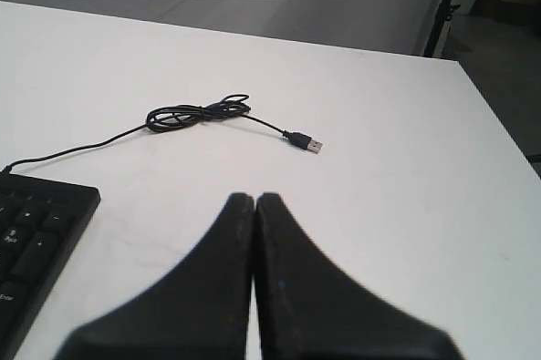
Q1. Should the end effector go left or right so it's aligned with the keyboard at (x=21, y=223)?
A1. Left

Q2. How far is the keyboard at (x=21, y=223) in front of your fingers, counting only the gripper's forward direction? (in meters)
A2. 0.149 meters

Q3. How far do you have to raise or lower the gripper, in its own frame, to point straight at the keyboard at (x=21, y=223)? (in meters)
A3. Down 0.087 meters

